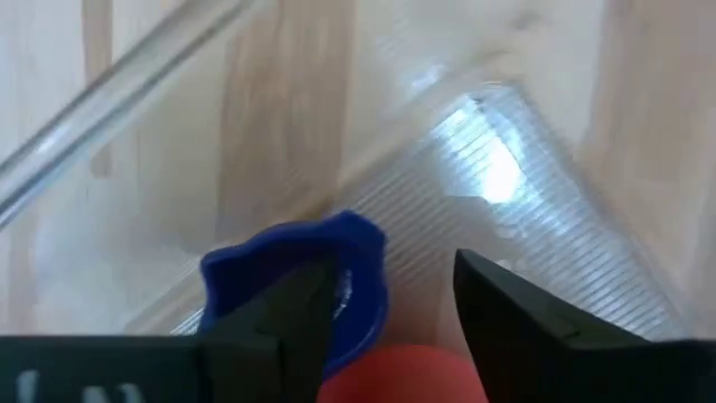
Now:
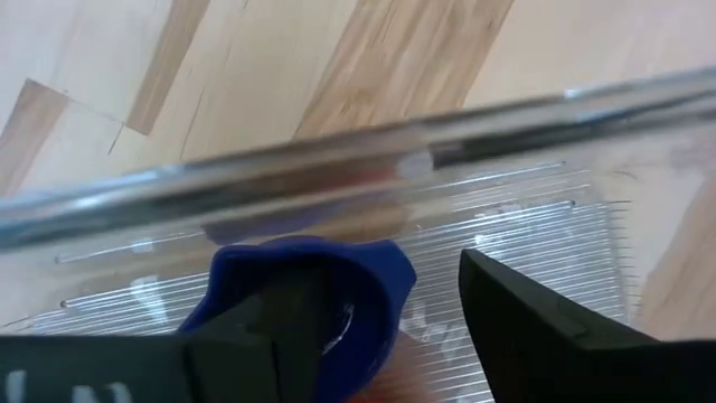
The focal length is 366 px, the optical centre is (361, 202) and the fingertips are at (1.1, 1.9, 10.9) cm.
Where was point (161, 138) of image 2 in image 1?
[119, 177]
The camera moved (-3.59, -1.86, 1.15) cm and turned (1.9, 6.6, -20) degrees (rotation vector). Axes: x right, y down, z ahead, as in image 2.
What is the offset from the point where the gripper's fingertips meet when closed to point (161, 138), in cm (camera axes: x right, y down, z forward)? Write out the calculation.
Match in image 1: (119, 177)
Lens distortion: small
Corrected for the turn = (119, 177) rotated by (-1.9, -6.6, 20) degrees = (79, 92)
Disparity in x = 79 − 161 = -82 px
Pixels from centre = 79 − 361 = -282 px
Depth = (focal length × move right − pixels from centre × move ahead) / disparity = (366 × (-3.59) − (-282) × 1.15) / (-82) = (-1313.94 − (-324.3)) / (-82) = -989.64 / (-82) = 12.1 cm
Right of the camera = (x − centre x) × depth / focal length = (161 − 361) × 12.1 / 366 = -6.6 cm
Down from the camera = (y − centre y) × depth / focal length = (138 − 202) × 12.1 / 366 = -2.1 cm
From the fingertips = (right, down, depth) − fingertips = (-6.6, -2.1, 12.1) − (1.1, 1.9, 10.9) = (-7.7, -4.0, 1.2) cm
Would the fingertips close on that exact spot? no
